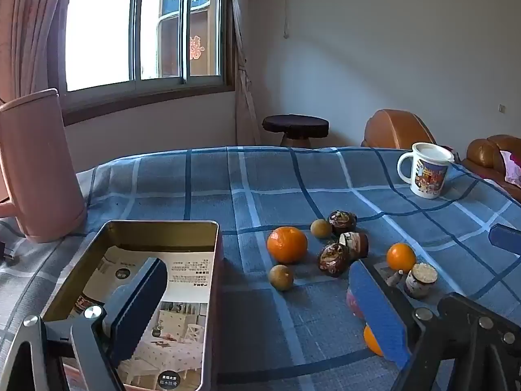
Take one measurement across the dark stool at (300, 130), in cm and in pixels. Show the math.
True size ≈ 59.2 cm
Edges: (263, 128), (328, 133)
Size in the image = √((328 - 263)² + (133 - 128)²) = 65 px
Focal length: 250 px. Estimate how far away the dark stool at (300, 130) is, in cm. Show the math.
Depth = focal length × true size / size in the image = 250 × 59.2 / 65 = 227.7 cm
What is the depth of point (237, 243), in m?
0.322
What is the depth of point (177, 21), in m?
1.544
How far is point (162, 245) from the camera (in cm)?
29.7
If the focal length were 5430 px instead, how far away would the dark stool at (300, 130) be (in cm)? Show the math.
Depth = focal length × true size / size in the image = 5430 × 59.2 / 65 = 4945.5 cm
